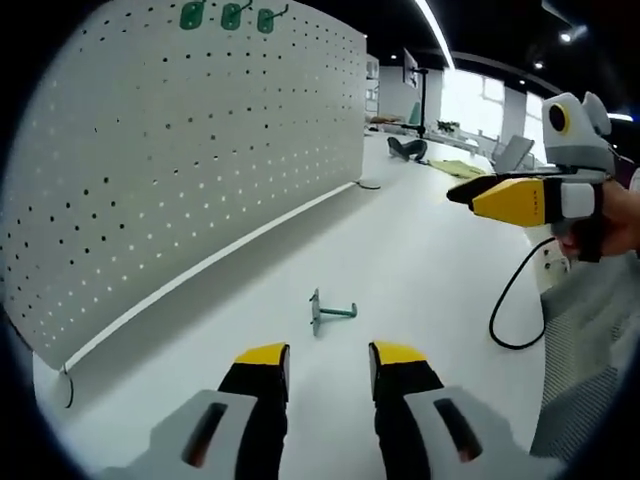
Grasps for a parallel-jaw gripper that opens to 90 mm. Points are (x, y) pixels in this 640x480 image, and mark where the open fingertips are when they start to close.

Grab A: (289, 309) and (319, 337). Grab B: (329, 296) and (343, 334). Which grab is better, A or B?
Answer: B

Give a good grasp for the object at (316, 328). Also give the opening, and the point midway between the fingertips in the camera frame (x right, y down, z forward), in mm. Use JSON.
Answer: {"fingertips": [[302, 301], [331, 328]], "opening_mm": 42, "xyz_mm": [-9, 64, 188]}

